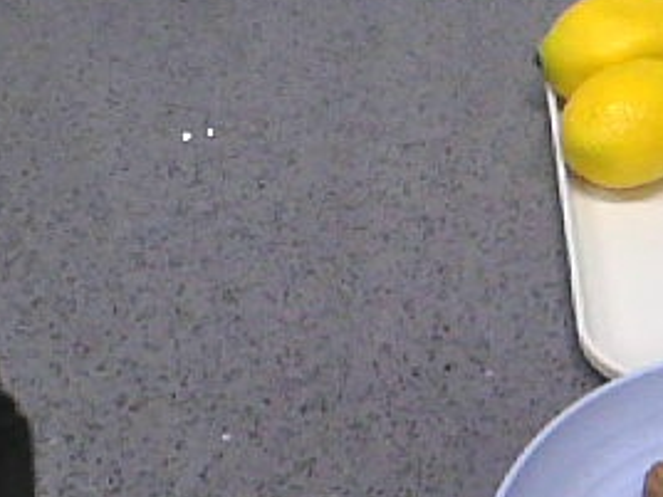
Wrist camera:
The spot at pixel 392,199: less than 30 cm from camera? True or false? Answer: false
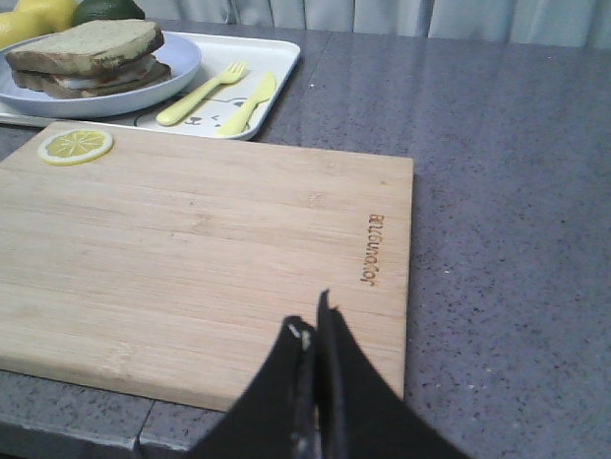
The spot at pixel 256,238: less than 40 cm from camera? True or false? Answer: true
